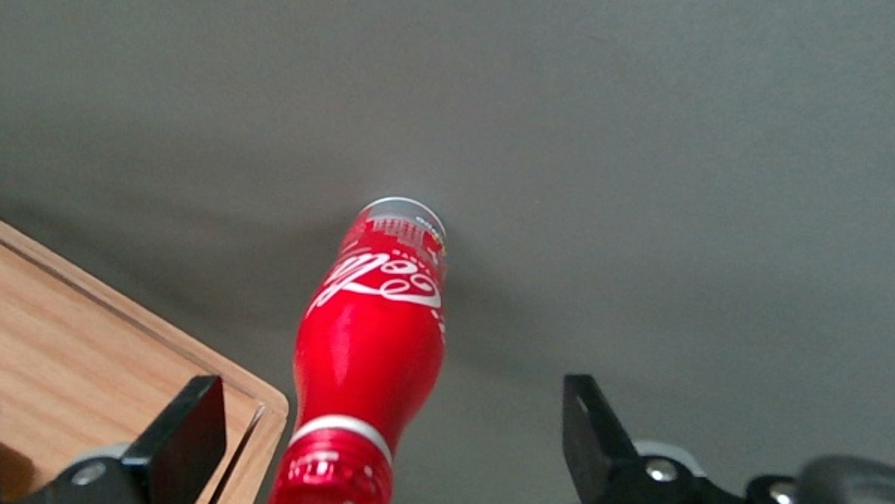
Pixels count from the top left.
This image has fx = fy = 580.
fingertip-to-bottle at [365, 383] distance - 1 cm
